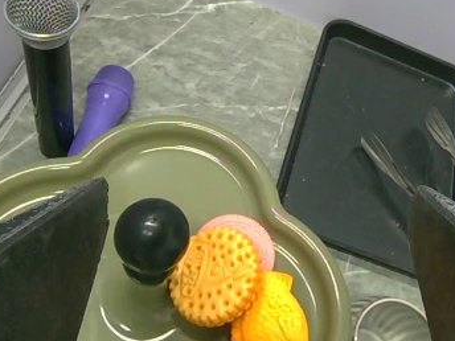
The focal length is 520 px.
[request] Is the black knob narrow enough to fit between gripper fingers opened all the way to 7 centimeters?
A. Yes
B. No
[reply] A.
[request] The pink biscuit is the target. Which way does the black knob have to move in the image to reach it, right or left?
A. right
B. left
[reply] A.
[request] Measured against the orange fish pastry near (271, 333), does the black knob sit left or right in the frame?
A. right
B. left
[reply] B.
[request] As the frame is displayed, does the black knob sit down or up from the orange fish pastry?
A. down
B. up
[reply] B.
[request] In the camera image, is the pink biscuit up or down from the orange fish pastry?
A. down
B. up
[reply] B.
